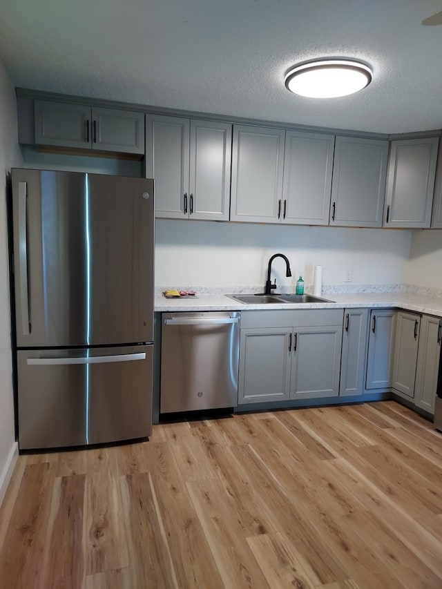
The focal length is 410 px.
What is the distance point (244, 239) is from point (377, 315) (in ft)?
4.27

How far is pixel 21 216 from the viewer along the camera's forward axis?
2.32 meters

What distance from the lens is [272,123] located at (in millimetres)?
3225

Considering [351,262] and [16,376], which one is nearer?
[16,376]

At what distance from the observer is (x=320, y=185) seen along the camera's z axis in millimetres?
3418

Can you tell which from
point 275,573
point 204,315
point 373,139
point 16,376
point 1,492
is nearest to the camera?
point 275,573

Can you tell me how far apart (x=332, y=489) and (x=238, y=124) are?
262 centimetres

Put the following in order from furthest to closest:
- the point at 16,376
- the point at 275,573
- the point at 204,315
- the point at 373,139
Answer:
1. the point at 373,139
2. the point at 204,315
3. the point at 16,376
4. the point at 275,573

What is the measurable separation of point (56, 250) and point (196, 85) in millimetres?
1332

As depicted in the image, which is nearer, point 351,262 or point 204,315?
point 204,315

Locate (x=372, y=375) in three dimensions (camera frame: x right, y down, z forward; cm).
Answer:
(130, 70, 349)

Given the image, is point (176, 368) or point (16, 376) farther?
point (176, 368)

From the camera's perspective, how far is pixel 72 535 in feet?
6.11

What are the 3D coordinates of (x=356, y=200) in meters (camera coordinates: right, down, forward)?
(1.17, -0.81, 3.52)

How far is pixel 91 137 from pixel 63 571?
8.27 ft

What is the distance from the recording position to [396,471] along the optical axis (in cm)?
249

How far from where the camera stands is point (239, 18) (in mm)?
1761

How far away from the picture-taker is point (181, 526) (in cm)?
194

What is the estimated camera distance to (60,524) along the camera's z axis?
193cm

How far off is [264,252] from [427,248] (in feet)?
5.21

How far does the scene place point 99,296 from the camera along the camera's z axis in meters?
2.50

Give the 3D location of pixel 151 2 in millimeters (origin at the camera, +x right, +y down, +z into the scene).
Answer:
(-285, -1198, 1667)

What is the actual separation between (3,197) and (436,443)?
3.20 meters
